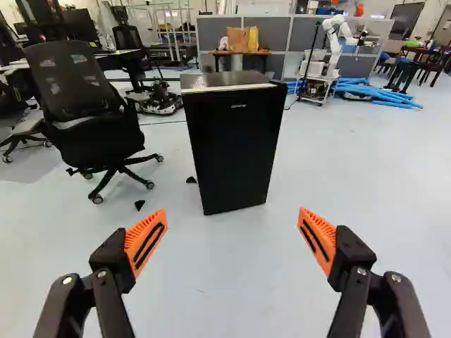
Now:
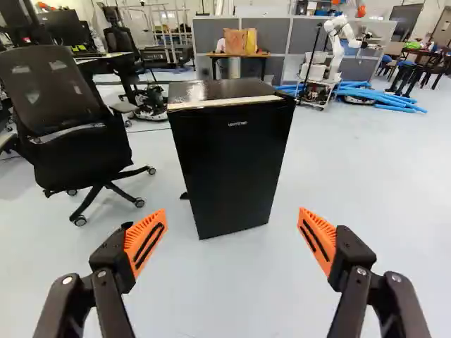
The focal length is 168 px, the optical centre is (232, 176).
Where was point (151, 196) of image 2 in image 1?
[160, 179]
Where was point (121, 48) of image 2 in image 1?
[129, 45]
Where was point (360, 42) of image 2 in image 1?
[357, 40]
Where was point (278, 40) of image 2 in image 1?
[279, 38]
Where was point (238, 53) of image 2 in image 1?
[240, 51]
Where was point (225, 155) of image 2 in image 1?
[227, 135]
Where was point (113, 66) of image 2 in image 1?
[122, 63]
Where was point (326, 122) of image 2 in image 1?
[324, 116]
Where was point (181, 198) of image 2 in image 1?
[187, 181]
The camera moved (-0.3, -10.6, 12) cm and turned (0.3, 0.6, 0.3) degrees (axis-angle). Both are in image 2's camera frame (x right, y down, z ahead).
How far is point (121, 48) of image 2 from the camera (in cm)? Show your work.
Same point in image 1: (129, 45)
Lens distortion: small
Corrected for the turn = (129, 45) rotated by (-0.3, -0.6, -0.3) degrees = (126, 46)
Disparity in x = 126 - 121 = 5 px, too small to triangulate
Depth ≈ 211.7 cm
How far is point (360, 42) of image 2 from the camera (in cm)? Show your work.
Same point in image 1: (357, 40)
Lens distortion: small
Corrected for the turn = (357, 40) rotated by (-0.3, -0.6, -0.3) degrees = (353, 42)
Disparity in x = 353 - 360 = -7 px, too small to triangulate
Depth ≈ 212.8 cm
